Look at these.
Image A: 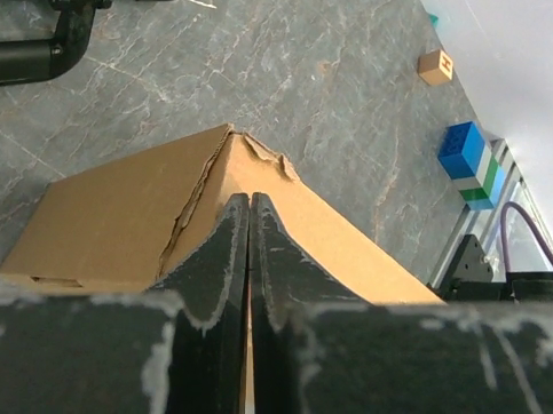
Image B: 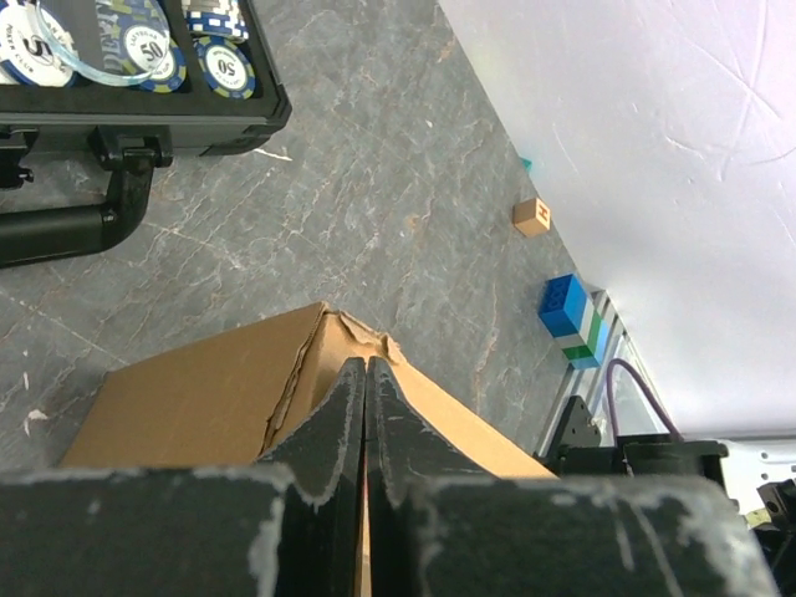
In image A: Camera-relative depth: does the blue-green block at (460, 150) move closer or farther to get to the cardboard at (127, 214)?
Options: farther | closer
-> closer
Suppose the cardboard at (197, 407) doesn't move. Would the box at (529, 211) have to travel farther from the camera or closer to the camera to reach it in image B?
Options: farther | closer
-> closer
